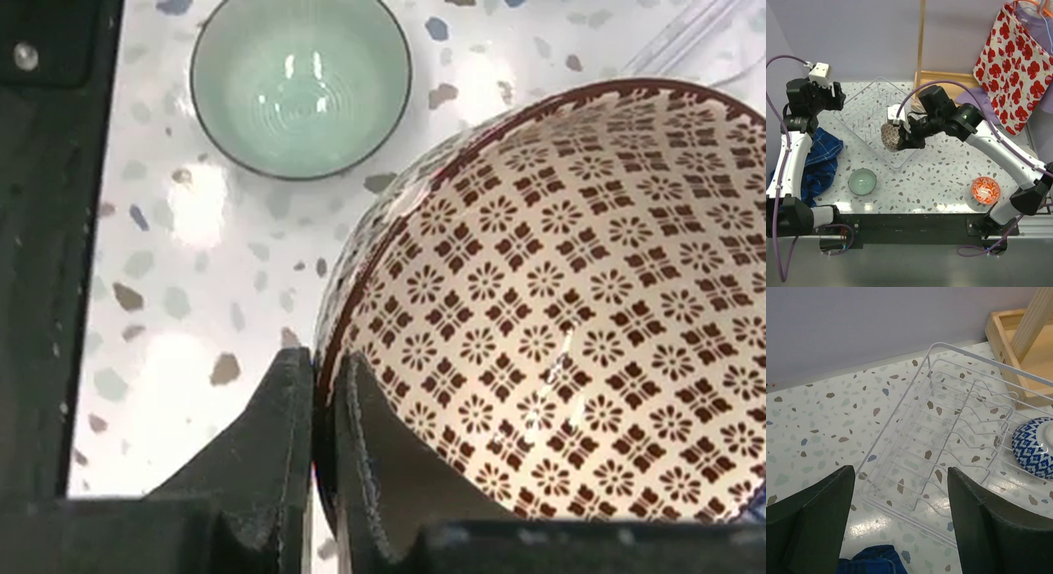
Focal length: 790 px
Question: Camera distance of the bowl at [597, 303] in cm? A rough figure will do. Leave out the unit.
Answer: 18

Question: Any idea how far point [63, 307] is from the bowl at [597, 303] in cm? A rough figure will do. Leave out the unit.
Answer: 34

Question: Verify: point [699, 120] has smaller depth from the camera than point [688, 277].
Answer: Yes.

Question: Depth estimate for point [34, 329], please. [cm] A rough figure will do. Leave out the unit.
Answer: 43

Question: how far is point [130, 353] from point [34, 329] in real life
[cm] A rough figure will do. Leave out the unit.
Answer: 6

Question: whether point [130, 353] is farther from the viewer than point [667, 240]
Answer: Yes.

Question: How much distance separates the camera from point [190, 404] in cm? A rough figure will do. Leave out the unit.
Answer: 43

